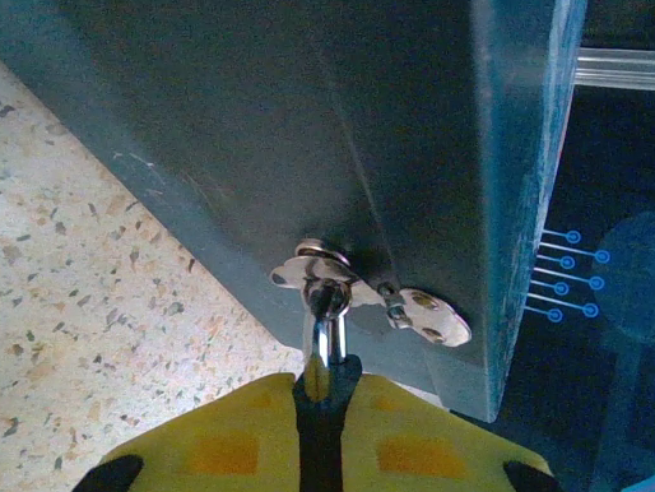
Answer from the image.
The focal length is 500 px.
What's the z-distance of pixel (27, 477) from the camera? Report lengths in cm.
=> 10.1 cm
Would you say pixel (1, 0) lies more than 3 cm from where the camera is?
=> Yes
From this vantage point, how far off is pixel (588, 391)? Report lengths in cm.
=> 62.5 cm
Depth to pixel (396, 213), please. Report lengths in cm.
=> 6.4 cm
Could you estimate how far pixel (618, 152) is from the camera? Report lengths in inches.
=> 27.1 in
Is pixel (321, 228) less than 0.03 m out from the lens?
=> No
